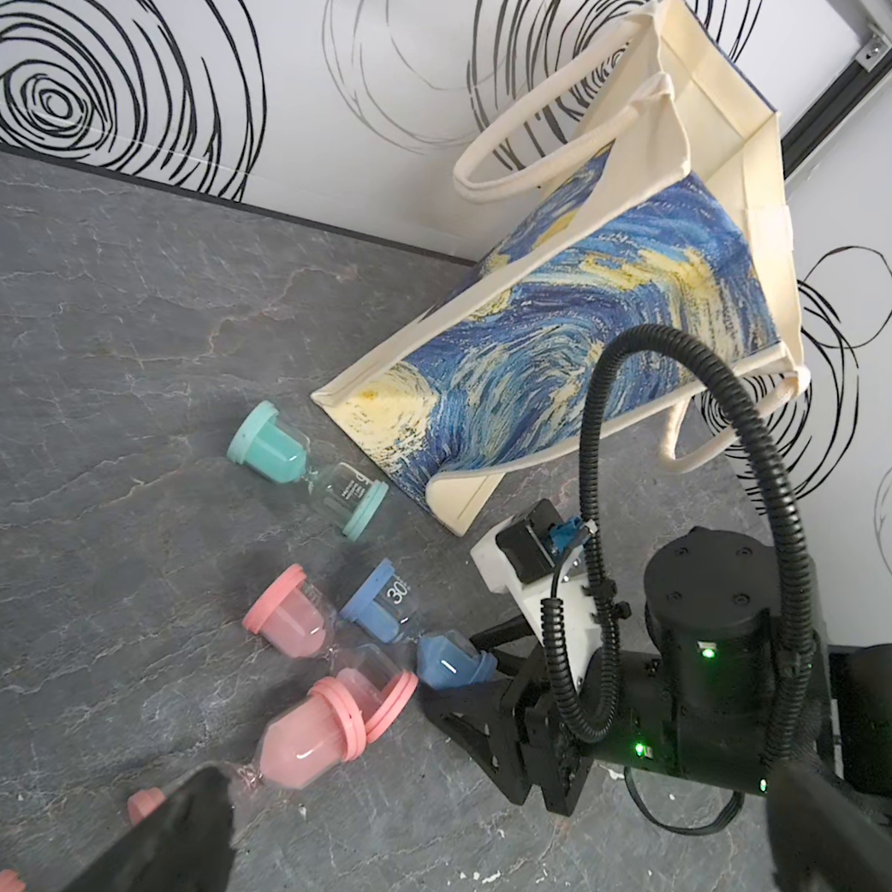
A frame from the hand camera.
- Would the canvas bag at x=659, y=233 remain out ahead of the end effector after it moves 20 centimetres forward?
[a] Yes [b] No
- a
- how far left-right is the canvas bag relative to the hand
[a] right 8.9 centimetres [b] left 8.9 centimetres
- a
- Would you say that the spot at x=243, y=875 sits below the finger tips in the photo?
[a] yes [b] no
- a
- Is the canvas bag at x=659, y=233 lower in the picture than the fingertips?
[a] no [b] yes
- a
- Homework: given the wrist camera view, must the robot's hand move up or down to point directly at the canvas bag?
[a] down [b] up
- b
